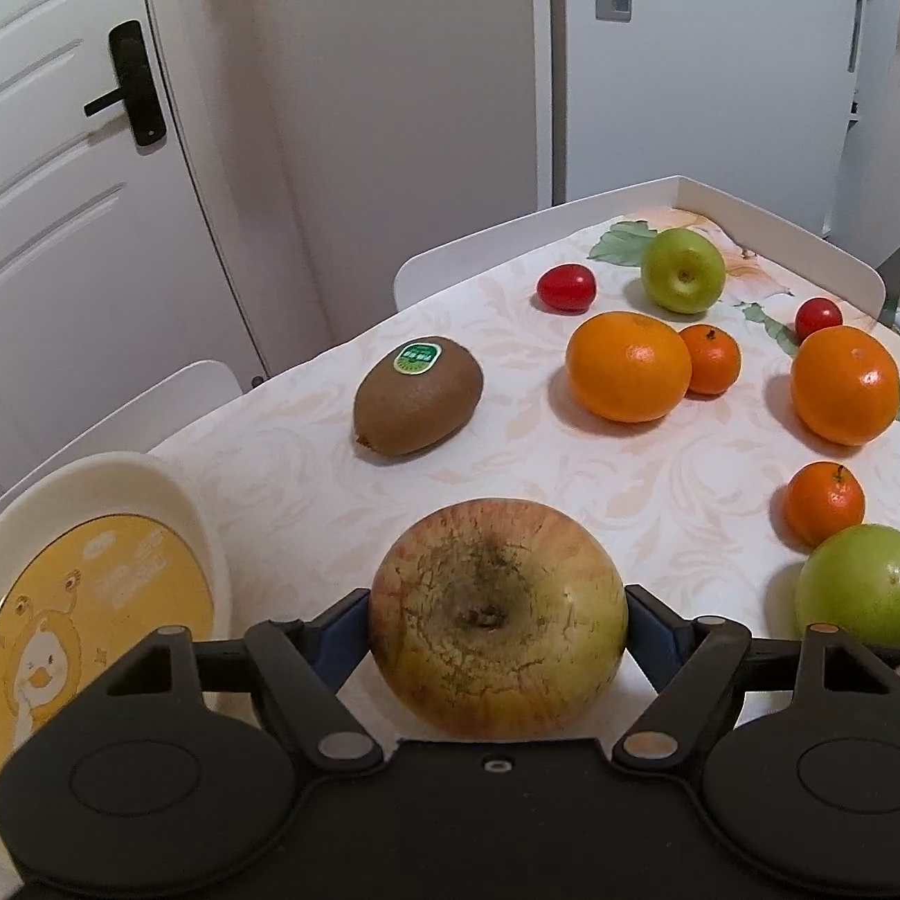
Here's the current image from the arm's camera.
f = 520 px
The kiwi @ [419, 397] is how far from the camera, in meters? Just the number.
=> 0.201
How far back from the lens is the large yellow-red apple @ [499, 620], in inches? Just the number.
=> 4.5
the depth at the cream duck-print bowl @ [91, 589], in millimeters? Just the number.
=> 172
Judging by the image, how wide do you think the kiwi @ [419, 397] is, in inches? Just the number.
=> 2.4
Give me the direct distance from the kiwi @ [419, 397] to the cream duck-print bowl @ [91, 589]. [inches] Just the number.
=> 6.7
